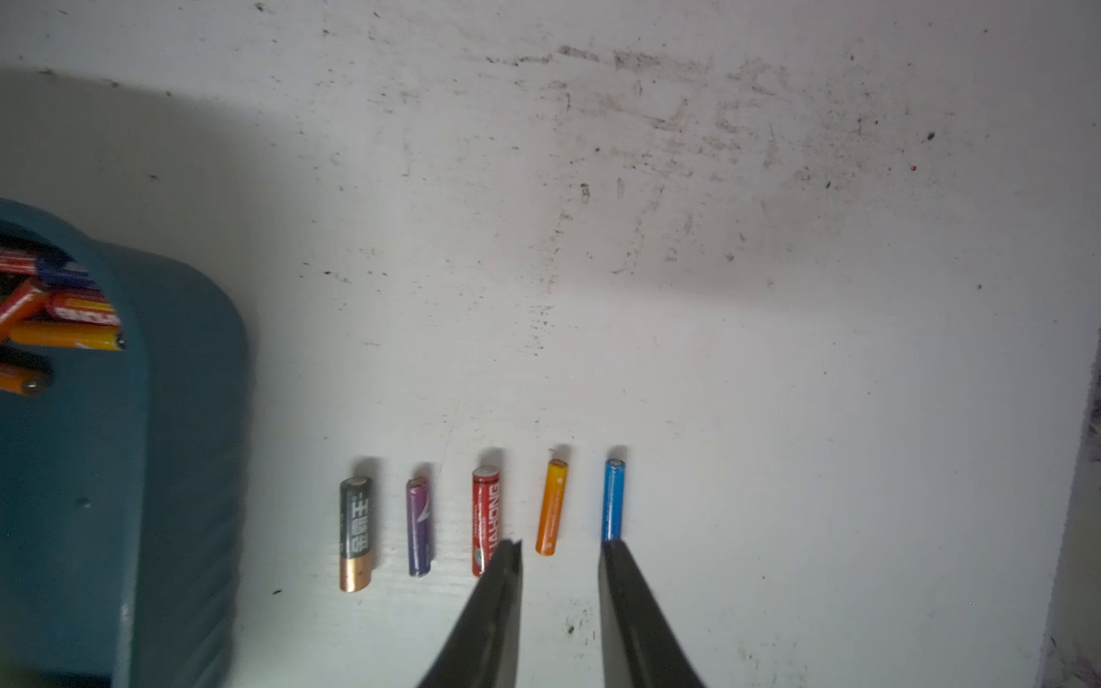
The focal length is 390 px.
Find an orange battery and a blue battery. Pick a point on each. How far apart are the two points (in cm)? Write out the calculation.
Orange battery: pixel (556, 469), depth ≈ 19.1 cm
Blue battery: pixel (613, 469), depth ≈ 19.4 cm
Offset in the image plane ≈ 2.9 cm
Depth offset = 19.4 − 19.1 = 0.3 cm
Total distance = √(offset in the image plane² + depth offset²) = √(2.9² + 0.3²) = 2.9 cm
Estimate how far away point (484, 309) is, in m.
0.191
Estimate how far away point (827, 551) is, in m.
0.214
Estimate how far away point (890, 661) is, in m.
0.222
